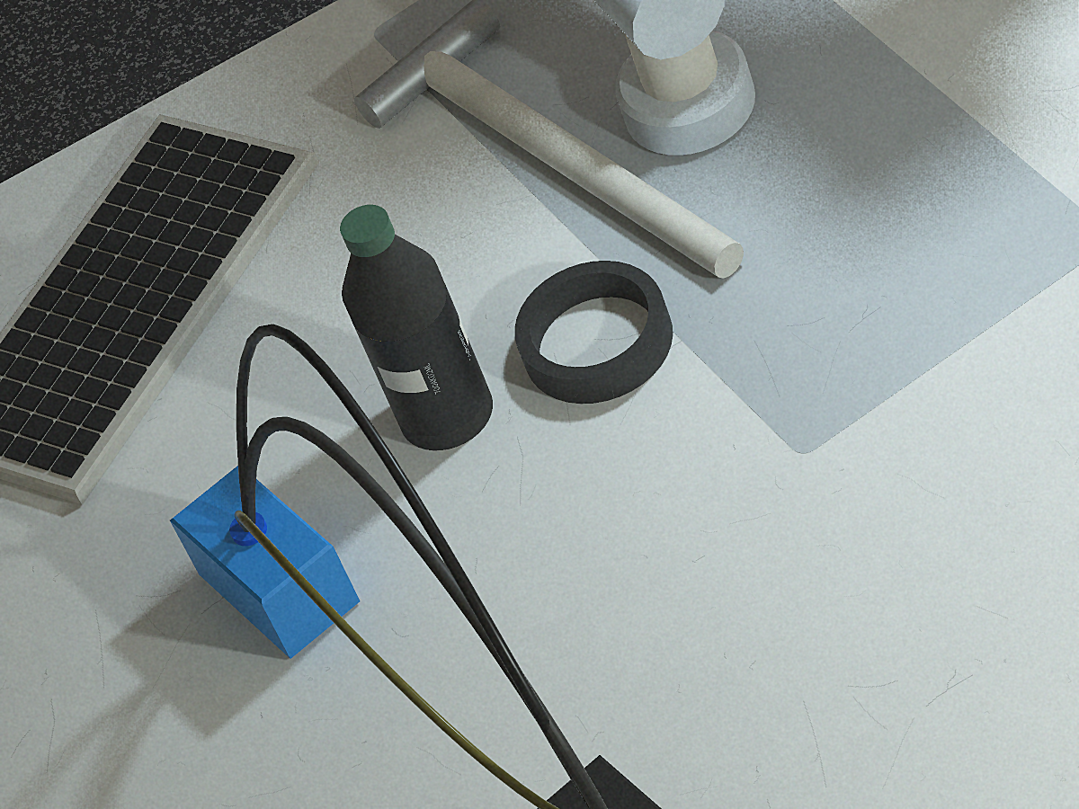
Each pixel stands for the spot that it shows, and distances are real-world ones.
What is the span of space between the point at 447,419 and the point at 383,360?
6.5 centimetres

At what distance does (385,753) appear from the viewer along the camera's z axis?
220.3 centimetres

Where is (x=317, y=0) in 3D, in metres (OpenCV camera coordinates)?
(-0.232, -0.423, 3.946)

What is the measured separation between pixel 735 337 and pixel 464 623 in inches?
10.02

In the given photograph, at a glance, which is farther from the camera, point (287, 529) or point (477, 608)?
point (287, 529)

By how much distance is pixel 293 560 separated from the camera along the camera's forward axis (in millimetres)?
2234

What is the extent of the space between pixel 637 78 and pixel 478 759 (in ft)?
2.074

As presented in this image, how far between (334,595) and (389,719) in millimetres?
89

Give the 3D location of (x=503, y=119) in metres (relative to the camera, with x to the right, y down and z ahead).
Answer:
(-0.024, -0.188, 2.477)

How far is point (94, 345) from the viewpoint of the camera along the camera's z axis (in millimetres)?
2449

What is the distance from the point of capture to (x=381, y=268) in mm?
2232

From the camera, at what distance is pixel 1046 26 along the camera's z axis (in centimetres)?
243.6

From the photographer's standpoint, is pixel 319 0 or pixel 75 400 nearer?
pixel 75 400

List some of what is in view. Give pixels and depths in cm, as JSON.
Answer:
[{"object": "bottle", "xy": [412, 334], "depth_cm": 225.8}, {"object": "hammer", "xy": [538, 136], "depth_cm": 245.6}]

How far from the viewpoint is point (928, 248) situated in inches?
92.21

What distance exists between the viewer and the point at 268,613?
2229mm

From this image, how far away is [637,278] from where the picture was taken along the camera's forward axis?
235.5 cm

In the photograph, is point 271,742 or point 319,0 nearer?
point 271,742
